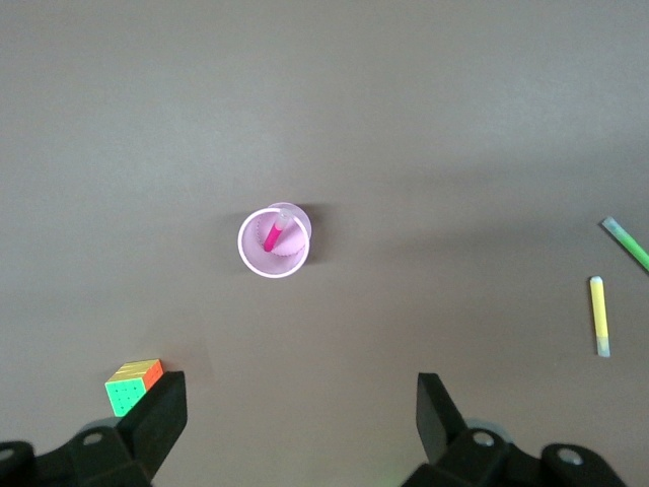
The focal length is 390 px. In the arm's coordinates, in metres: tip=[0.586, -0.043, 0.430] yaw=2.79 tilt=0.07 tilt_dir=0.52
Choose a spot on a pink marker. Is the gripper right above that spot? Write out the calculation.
Pink marker: at (273, 236)
Where the gripper would land: (334, 247)
Error right in the picture: about -0.080 m
Error up in the picture: about 0.025 m
Picture right, in the arm's axes = (cos(yaw), sin(yaw)) = (cos(2.79), sin(2.79)) = (-0.939, 0.344)
Picture up, in the arm's axes = (-sin(yaw), cos(yaw)) = (-0.344, -0.939)
Move = error right * picture right + error up * picture up = -0.080 * (-0.939, 0.344) + 0.025 * (-0.344, -0.939) = (0.067, -0.051) m
Goal = tip + move = (0.586, -0.043) + (0.067, -0.051) = (0.653, -0.094) m
Distance to move = sqrt(0.067^2 + (-0.051)^2) = 0.084 m
Lined up (within 0.02 m)? 0.084 >= 0.02, so no
